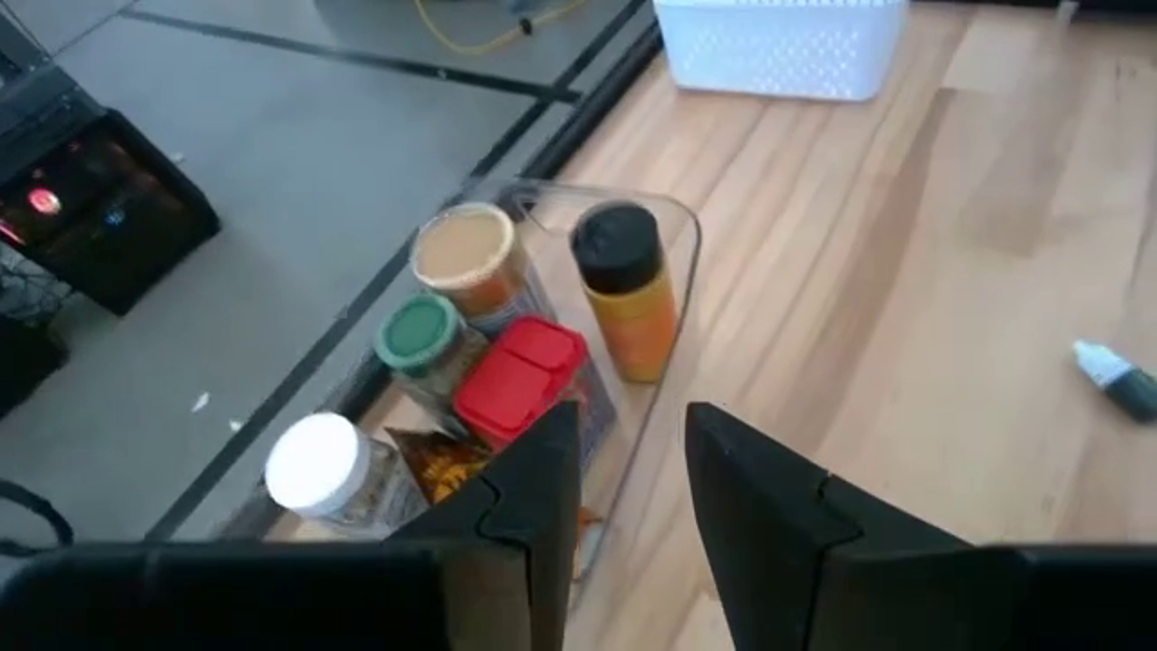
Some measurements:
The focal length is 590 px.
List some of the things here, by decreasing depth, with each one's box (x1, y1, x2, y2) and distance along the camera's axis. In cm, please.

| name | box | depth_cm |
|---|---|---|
| black electronic device | [0, 315, 67, 416] | 175.8 |
| black electronic device | [0, 71, 219, 315] | 174.3 |
| white plastic basket | [654, 0, 908, 101] | 43.2 |
| clear plastic tray | [360, 181, 701, 606] | 33.7 |
| red lid spice container | [454, 315, 615, 470] | 29.3 |
| black marker | [1074, 340, 1157, 423] | 28.7 |
| green lid spice jar | [374, 293, 488, 439] | 28.3 |
| yellow bottle black cap | [571, 203, 663, 295] | 28.2 |
| white lid spice jar | [264, 412, 428, 539] | 25.6 |

